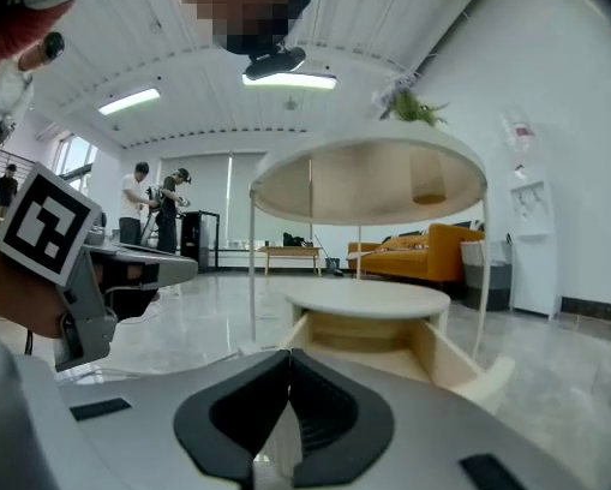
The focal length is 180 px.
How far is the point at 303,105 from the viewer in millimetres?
2660

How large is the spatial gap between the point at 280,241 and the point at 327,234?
0.90m

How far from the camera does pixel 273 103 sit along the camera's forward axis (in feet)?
8.61

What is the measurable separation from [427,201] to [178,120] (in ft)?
13.52

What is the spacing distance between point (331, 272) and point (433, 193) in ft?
9.20

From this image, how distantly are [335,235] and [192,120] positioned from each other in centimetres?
347.2

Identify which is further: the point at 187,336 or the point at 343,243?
the point at 343,243

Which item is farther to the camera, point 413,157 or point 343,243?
point 343,243

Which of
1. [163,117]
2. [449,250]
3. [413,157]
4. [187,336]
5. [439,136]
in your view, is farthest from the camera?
[163,117]

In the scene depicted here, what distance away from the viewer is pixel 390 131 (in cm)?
21.2

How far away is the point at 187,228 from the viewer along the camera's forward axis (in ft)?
8.84

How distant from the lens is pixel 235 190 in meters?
3.44

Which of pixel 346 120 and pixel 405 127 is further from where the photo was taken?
pixel 346 120

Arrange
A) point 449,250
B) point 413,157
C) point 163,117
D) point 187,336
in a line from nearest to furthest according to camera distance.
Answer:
point 413,157 < point 187,336 < point 449,250 < point 163,117

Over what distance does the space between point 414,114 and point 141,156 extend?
5076 mm

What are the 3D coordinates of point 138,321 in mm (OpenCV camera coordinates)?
(-700, 304, 547)

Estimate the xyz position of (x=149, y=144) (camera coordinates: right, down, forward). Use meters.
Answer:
(-3.445, -2.397, 3.090)

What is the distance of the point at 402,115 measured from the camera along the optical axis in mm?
464

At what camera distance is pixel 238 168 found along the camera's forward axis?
3460 millimetres

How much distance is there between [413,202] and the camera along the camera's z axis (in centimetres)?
48.5

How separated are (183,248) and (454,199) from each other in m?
3.30

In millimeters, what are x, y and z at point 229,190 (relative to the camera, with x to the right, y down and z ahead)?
(-1486, -1116, 3427)

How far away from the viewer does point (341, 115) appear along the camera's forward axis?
2886mm
